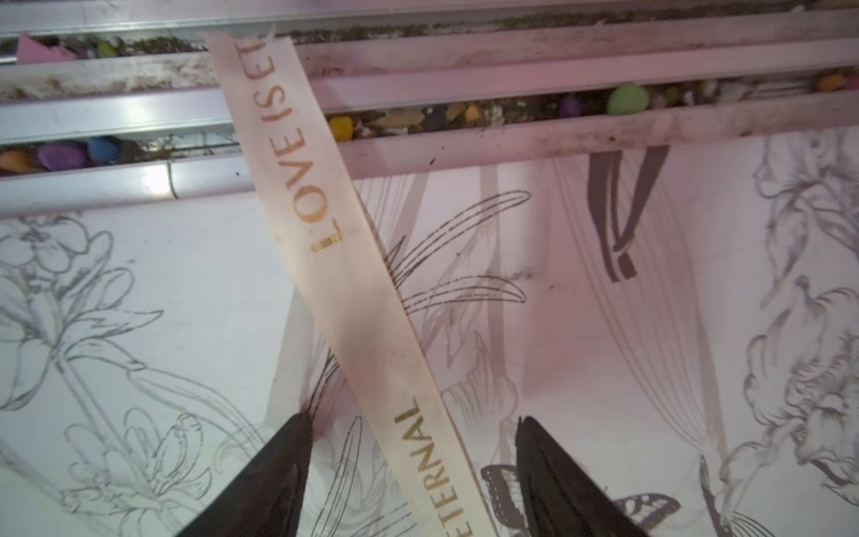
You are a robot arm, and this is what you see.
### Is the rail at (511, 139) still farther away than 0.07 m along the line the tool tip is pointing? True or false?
False.

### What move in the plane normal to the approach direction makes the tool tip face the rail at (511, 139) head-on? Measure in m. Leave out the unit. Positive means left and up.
[-0.03, 0.08]

